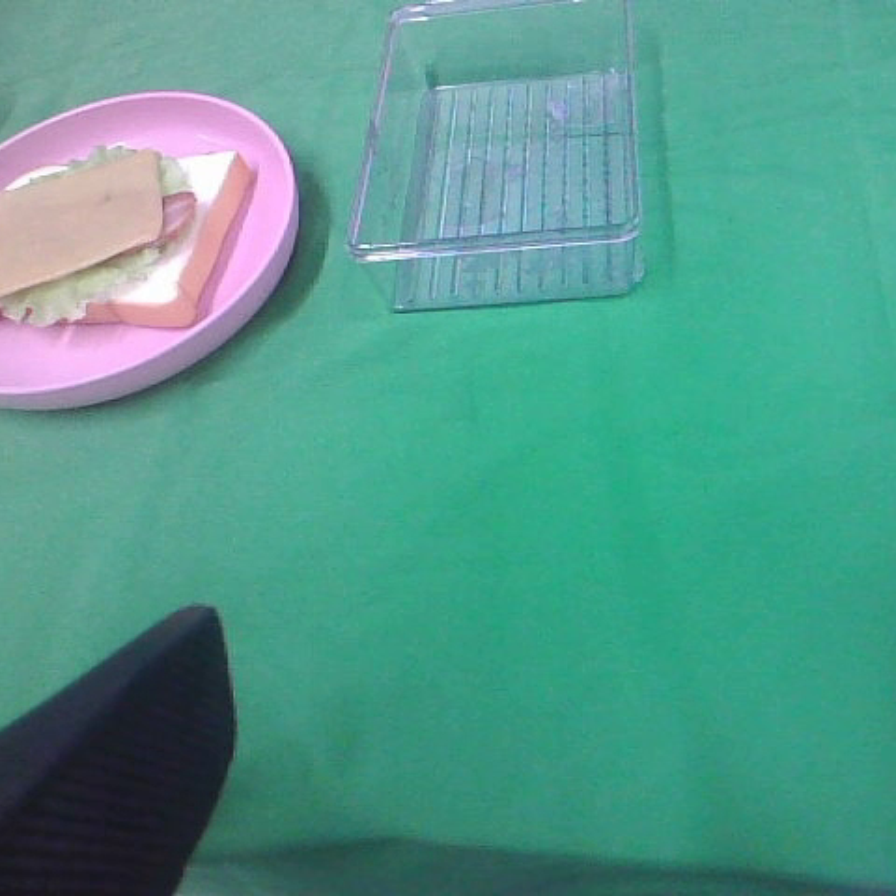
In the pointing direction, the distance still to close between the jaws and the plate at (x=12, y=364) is 13.0 inches.
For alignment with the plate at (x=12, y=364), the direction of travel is left.
